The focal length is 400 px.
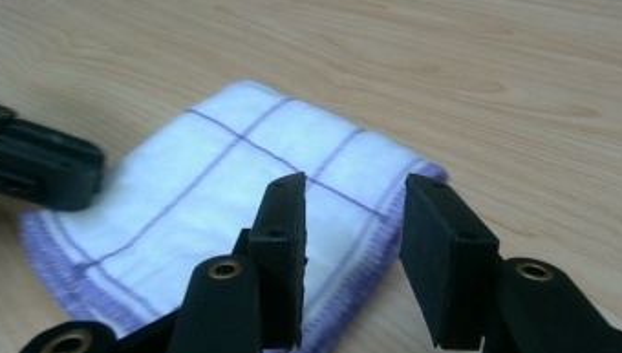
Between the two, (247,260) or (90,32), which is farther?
(90,32)

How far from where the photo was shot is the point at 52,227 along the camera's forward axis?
174 millimetres

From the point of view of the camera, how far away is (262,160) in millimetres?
186

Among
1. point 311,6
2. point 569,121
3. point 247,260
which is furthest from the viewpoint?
point 311,6

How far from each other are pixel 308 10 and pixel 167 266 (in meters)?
0.256

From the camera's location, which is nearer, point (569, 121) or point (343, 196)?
point (343, 196)

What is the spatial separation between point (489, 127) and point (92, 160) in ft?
0.656

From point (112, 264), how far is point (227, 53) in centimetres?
19.5

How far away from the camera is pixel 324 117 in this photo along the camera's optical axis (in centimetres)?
19.9

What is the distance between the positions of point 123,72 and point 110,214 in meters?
0.169

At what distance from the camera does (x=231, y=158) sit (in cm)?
18.9

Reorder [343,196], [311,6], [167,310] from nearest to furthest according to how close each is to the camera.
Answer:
[167,310]
[343,196]
[311,6]

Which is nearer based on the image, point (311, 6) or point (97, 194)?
point (97, 194)

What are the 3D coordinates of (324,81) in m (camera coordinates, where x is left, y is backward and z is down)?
(-0.009, -0.265, -0.063)

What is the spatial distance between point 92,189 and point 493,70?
0.773 ft

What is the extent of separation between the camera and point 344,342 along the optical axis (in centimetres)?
14.9

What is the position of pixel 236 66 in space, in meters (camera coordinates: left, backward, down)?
(0.053, -0.291, -0.079)

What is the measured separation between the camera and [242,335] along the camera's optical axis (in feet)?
0.179

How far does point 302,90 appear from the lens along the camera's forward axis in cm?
26.2

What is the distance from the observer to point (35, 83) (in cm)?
31.4

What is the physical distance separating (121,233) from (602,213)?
8.31 inches

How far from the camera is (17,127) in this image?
0.577 feet

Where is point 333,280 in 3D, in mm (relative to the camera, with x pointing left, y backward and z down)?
(-9, -148, 39)
